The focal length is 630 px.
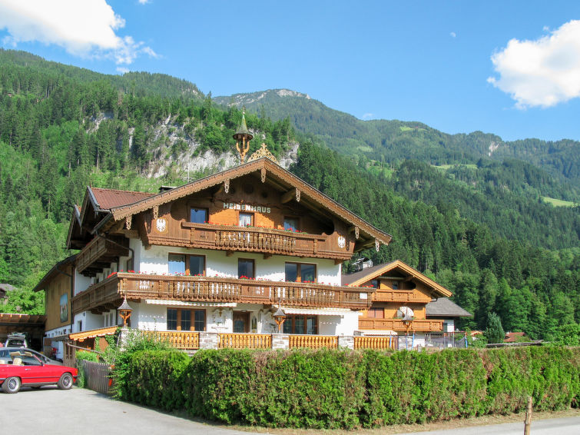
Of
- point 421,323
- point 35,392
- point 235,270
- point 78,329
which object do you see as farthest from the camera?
point 421,323

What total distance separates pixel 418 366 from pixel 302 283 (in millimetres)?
13042

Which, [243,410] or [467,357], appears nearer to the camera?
[243,410]

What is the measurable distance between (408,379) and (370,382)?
1.21 metres

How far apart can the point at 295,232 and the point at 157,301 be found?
7462 mm

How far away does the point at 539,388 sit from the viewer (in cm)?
1970

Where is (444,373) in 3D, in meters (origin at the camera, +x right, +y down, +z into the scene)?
(4.25, 4.30, 17.44)

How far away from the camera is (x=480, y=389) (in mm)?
18172

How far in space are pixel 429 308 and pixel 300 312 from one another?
2888 centimetres

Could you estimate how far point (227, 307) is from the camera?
94.5ft

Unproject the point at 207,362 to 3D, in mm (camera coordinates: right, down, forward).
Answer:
(-2092, 3651, 15969)

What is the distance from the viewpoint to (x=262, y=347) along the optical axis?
24.5 meters

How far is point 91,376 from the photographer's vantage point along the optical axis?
78.0 feet

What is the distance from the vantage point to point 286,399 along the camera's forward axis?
15312 mm

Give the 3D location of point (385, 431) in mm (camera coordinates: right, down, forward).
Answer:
(2394, 5378, 15922)

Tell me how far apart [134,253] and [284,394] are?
51.8ft

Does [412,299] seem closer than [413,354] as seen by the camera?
No

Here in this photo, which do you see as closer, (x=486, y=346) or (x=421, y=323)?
(x=486, y=346)

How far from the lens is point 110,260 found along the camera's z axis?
3316cm

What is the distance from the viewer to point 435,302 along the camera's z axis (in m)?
58.2

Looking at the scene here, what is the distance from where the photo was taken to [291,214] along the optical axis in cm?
3238

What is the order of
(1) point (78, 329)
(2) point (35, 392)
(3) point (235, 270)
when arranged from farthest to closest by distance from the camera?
(1) point (78, 329) > (3) point (235, 270) > (2) point (35, 392)

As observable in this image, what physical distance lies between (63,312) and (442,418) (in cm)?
3133
